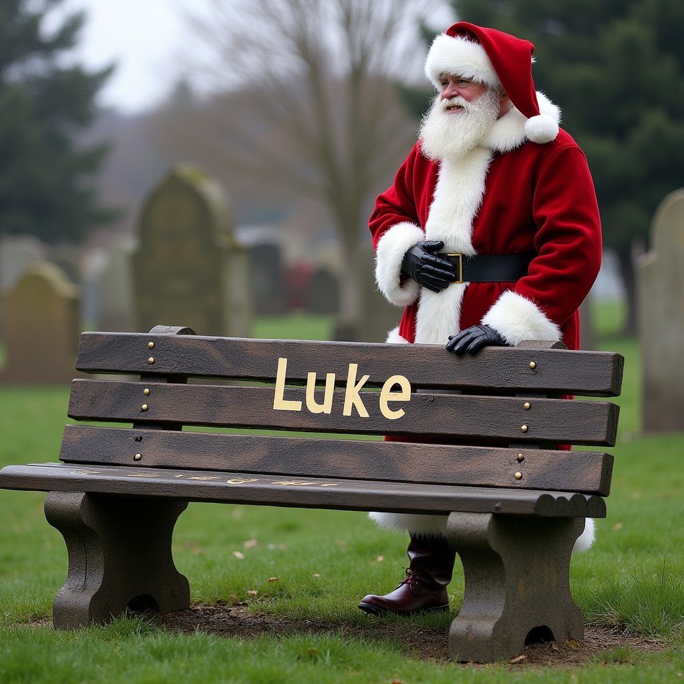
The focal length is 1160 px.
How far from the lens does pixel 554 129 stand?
155 inches

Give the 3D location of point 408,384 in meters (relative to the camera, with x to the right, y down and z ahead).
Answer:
(0.22, 0.14, 3.79)

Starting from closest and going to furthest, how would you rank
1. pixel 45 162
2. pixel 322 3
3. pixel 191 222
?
1. pixel 191 222
2. pixel 322 3
3. pixel 45 162

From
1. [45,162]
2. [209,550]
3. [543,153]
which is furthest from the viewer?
[45,162]

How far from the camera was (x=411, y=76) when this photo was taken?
25156mm

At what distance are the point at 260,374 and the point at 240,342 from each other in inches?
5.8

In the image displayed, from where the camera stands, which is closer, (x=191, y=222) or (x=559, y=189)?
(x=559, y=189)

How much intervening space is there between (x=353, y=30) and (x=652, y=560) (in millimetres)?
21476

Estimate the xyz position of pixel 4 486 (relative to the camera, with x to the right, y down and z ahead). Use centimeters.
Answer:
(-112, 48, 385)

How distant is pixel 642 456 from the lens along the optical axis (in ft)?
29.0

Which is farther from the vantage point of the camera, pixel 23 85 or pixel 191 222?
pixel 23 85

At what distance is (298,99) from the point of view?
3191cm

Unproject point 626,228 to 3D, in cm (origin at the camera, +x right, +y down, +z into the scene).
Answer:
(490, -195, 1992)

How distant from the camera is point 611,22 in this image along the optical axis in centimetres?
2070

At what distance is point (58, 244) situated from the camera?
32.8 metres

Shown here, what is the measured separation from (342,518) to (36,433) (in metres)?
4.49

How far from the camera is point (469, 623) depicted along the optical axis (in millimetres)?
3414

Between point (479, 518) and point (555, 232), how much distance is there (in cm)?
109

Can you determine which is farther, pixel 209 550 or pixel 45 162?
pixel 45 162

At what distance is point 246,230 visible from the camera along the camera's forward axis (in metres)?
51.0

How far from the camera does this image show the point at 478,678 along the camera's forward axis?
3186 mm

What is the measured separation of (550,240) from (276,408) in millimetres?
1083

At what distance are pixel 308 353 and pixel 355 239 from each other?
73.1 ft
